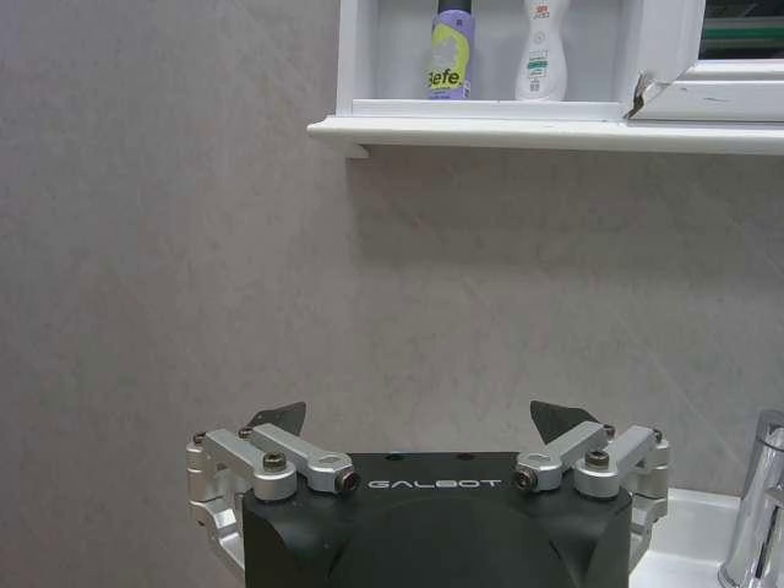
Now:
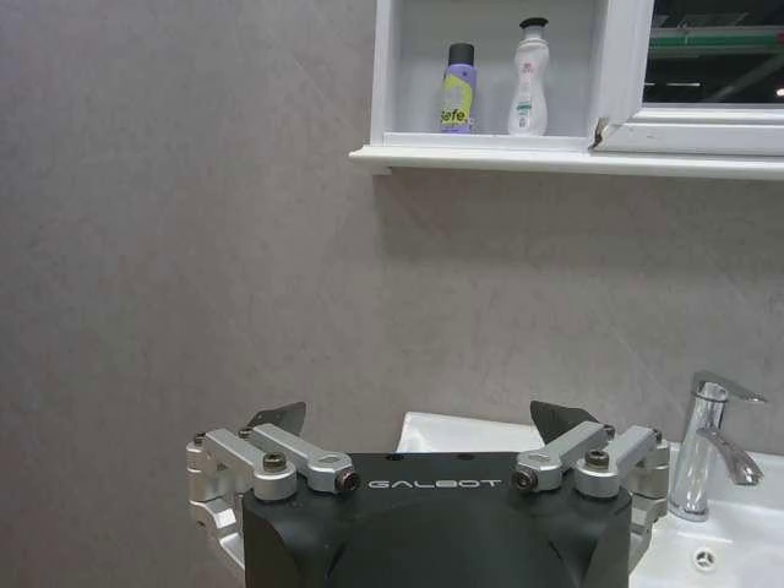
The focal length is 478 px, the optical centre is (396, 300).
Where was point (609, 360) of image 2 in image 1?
[642, 391]
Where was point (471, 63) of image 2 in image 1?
[467, 9]
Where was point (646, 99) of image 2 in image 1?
[701, 53]
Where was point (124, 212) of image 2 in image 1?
[48, 205]
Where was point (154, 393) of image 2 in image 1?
[89, 423]
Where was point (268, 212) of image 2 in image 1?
[219, 205]
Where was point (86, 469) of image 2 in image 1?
[11, 511]
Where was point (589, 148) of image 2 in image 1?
[626, 117]
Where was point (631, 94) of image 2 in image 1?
[685, 42]
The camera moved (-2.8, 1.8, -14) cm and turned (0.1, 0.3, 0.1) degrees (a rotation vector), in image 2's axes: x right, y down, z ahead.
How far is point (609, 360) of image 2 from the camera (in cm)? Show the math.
Match in image 1: (642, 391)
Lens distortion: small
Corrected for the turn = (642, 391) rotated by (-0.1, -0.3, -0.1) degrees = (639, 391)
Disparity in y = 391 - 360 = 31 px
Pixels from centre = 391 - 300 = 91 px
Depth = (focal length * move down - pixels from centre * move ahead) / disparity = (478 * 1.8 - 91 * (-14)) / 31 = (860.4 - (-1274)) / 31 = 2134.4 / 31 = 68.9 cm
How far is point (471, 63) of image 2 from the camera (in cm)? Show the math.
Match in image 1: (467, 9)
Lens distortion: small
Corrected for the turn = (467, 9) rotated by (-0.1, -0.3, -0.1) degrees = (464, 10)
Disparity in y = 10 - 63 = -53 px
Pixels from centre = 10 - 300 = -290 px
Depth = (focal length * move down - pixels from centre * move ahead) / disparity = (478 * 1.8 - (-290) * (-14)) / (-53) = (860.4 - 4060) / (-53) = -3199.6 / (-53) = 60.4 cm
